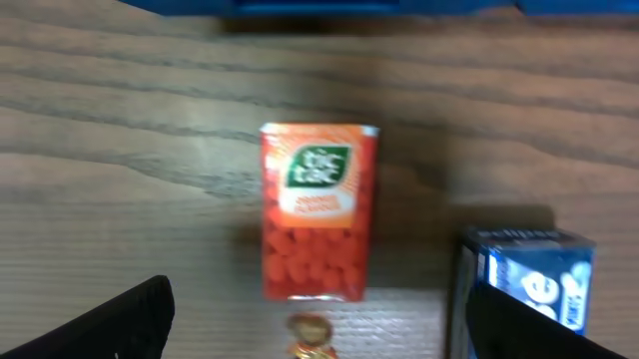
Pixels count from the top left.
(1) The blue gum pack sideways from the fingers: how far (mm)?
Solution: Should be 71 millimeters to the right.
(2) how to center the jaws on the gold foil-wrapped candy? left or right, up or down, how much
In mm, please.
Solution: About 2 millimeters to the left and 41 millimeters down.
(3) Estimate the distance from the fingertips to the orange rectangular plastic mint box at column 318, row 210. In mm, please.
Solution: I'd put it at 29 millimeters.
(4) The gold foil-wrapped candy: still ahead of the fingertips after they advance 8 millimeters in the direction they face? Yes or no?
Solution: yes
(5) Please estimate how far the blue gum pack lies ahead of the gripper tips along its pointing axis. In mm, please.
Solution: Still 13 millimeters.
